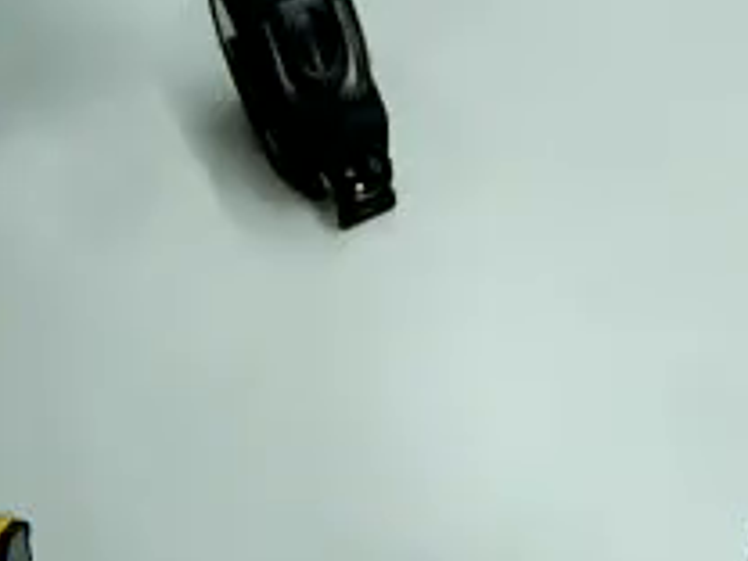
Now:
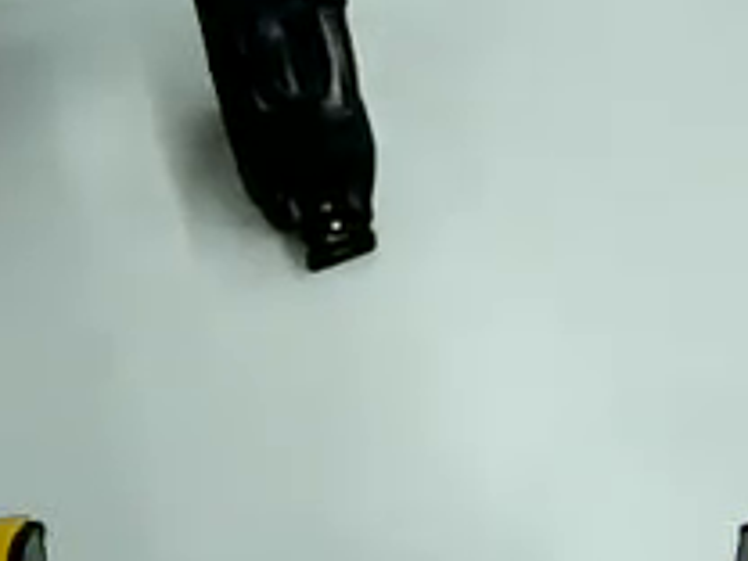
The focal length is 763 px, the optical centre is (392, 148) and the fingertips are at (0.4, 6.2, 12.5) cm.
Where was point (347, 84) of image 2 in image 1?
[360, 65]
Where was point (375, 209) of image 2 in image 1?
[391, 172]
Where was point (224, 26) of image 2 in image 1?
[248, 22]
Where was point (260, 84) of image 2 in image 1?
[290, 68]
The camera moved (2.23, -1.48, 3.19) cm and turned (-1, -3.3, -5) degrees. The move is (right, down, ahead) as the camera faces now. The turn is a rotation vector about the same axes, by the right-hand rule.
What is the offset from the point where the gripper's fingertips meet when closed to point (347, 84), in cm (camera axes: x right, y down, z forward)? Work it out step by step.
Match in image 1: (360, 65)
Lens distortion: small
Corrected for the turn = (360, 65) rotated by (1, 3.3, 5) degrees = (412, 51)
Disparity in x = 412 − 347 = 65 px
Pixels from centre = 412 − 392 = 20 px
Depth = (focal length × move right − pixels from centre × move ahead) ÷ disparity = (763 × 2.23 − 20 × 3.19) ÷ 65 = (1701.49 − 63.8) ÷ 65 = 1637.69 ÷ 65 = 25.2 cm
Right of the camera = (x − centre x) × depth ÷ focal length = (347 − 392) × 25.2 ÷ 763 = -1.5 cm
Down from the camera = (y − centre y) × depth ÷ focal length = (84 − 148) × 25.2 ÷ 763 = -2.1 cm
Offset = (right, down, depth) − fingertips = (-1.5, -2.1, 25.2) − (0.4, 6.2, 12.5) = (-1.9, -8.3, 12.7) cm
Between the fingers? no
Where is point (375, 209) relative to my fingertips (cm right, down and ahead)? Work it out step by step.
Match in image 1: (391, 172)
Lens distortion: small
Corrected for the turn = (391, 172) rotated by (1, 3.3, 5) degrees = (433, 160)
Disparity in x = 433 − 375 = 58 px
Pixels from centre = 433 − 392 = 41 px
Depth = (focal length × move right − pixels from centre × move ahead) ÷ disparity = (763 × 2.23 − 41 × 3.19) ÷ 58 = (1701.49 − 130.79) ÷ 58 = 1570.7 ÷ 58 = 27.1 cm
Right of the camera = (x − centre x) × depth ÷ focal length = (375 − 392) × 27.1 ÷ 763 = -0.6 cm
Down from the camera = (y − centre y) × depth ÷ focal length = (209 − 148) × 27.1 ÷ 763 = 2.2 cm
Offset = (right, down, depth) − fingertips = (-0.6, 2.2, 27.1) − (0.4, 6.2, 12.5) = (-1.0, -4.0, 14.6) cm
Between the fingers? no
